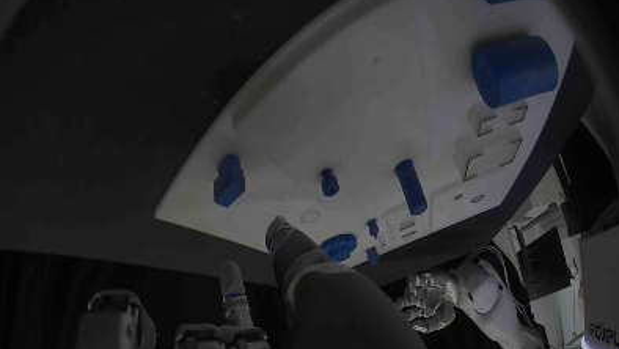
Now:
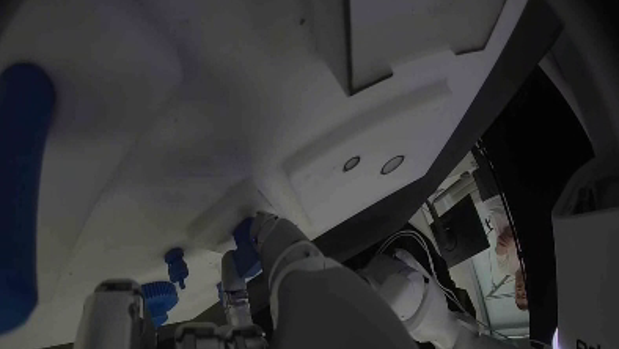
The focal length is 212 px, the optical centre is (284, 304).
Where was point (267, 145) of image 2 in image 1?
[430, 186]
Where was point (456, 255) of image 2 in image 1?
[539, 288]
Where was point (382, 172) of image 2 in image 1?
[472, 202]
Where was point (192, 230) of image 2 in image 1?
[389, 212]
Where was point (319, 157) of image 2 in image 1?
[446, 193]
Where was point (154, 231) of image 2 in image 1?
[378, 208]
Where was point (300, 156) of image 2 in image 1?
[439, 192]
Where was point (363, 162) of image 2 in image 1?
[463, 197]
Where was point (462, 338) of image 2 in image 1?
out of view
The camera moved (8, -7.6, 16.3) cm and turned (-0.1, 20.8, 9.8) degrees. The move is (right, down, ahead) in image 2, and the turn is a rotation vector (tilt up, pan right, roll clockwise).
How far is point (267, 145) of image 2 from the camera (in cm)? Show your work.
Match in image 1: (430, 186)
Lens distortion: too large to triangulate
Depth: about 9.0 cm
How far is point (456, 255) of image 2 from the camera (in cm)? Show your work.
Match in image 1: (539, 288)
Lens distortion: too large to triangulate
Depth: about 129.6 cm
